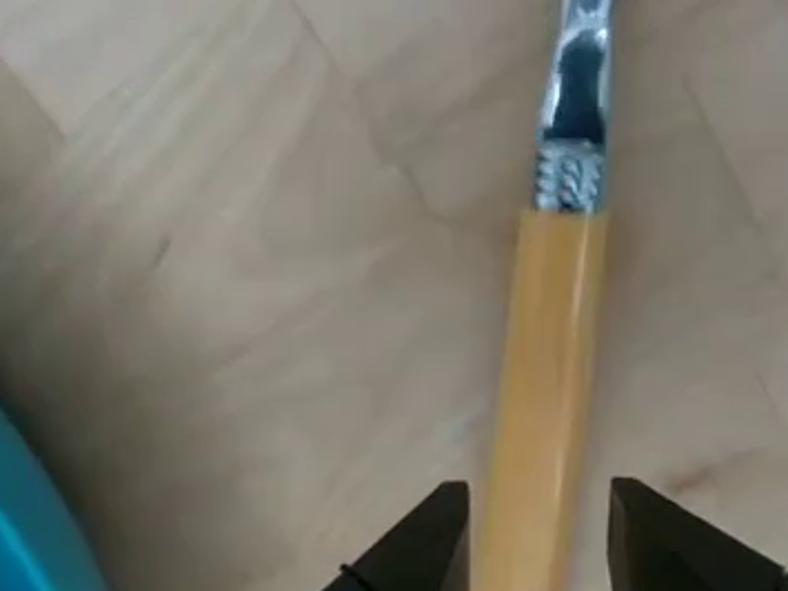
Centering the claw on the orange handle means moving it 0.1 inches to the right and 0.4 inches up.
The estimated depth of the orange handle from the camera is 5.1 inches.
